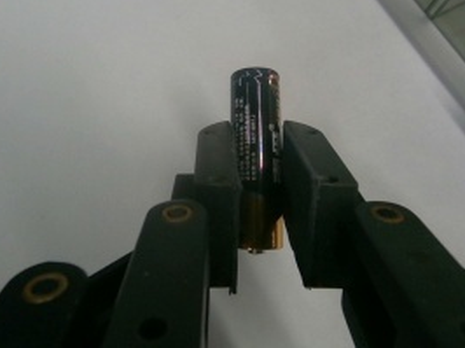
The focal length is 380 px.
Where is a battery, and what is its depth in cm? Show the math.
Pixel: (254, 81)
Opposite edges: (255, 67), (258, 252)
Apparent span = √((258 - 255)² + (252 - 67)²) = 185 px
Actual span ≈ 4.7 cm
Distance from the camera = focal length × actual span / apparent span = 380 × 4.7 / 185 = 9.7 cm
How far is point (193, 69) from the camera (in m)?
0.159
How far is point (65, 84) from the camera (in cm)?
15.7
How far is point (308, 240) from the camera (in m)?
0.076
